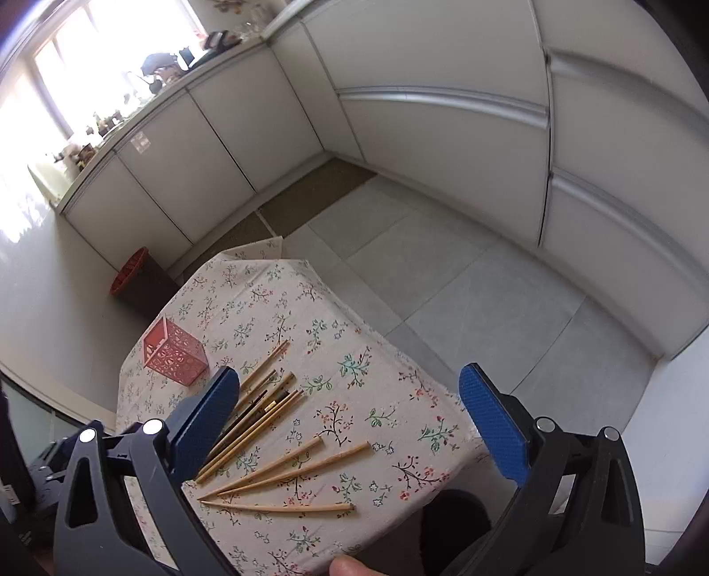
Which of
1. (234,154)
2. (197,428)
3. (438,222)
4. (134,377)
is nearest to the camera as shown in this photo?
(197,428)

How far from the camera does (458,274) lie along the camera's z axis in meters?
0.669

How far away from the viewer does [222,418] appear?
9.1cm

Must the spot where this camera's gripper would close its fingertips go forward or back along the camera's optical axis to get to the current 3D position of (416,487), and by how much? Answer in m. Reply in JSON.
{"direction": "forward", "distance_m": 0.094}

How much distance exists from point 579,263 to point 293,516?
0.663 metres

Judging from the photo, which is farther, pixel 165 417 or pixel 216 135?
pixel 216 135

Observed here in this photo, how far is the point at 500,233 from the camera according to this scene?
2.199 ft

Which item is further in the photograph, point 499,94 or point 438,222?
point 438,222

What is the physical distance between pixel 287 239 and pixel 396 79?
709 millimetres

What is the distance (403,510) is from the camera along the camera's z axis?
21.3 centimetres

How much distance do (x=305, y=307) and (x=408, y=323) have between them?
30.9cm

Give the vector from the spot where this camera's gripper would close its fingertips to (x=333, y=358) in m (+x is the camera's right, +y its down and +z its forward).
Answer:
(-0.024, 0.049, 0.224)

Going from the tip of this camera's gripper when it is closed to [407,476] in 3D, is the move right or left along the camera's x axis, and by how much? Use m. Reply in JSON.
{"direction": "right", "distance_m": 0.058}

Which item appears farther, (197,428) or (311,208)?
(311,208)

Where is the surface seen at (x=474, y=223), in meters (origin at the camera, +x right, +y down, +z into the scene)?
(0.375, -0.210, 0.747)

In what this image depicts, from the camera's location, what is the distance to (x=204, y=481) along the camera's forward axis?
0.296 metres

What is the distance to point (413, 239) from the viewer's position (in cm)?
79.7

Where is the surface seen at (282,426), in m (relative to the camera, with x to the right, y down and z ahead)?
(-0.088, 0.173, 0.319)

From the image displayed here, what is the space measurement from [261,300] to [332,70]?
0.771 metres

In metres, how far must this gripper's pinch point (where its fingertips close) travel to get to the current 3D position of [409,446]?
0.188

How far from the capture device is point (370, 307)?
2.335ft

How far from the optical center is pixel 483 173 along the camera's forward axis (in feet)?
1.733

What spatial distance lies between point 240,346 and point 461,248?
60.7 cm

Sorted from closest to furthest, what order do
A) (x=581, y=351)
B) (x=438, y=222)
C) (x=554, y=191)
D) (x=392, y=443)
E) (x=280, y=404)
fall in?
(x=392, y=443), (x=280, y=404), (x=554, y=191), (x=581, y=351), (x=438, y=222)

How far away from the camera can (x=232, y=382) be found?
0.104 meters

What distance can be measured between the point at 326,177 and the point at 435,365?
40.16 inches

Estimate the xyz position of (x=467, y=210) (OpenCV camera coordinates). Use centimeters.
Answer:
(34.9, -24.6, 73.3)
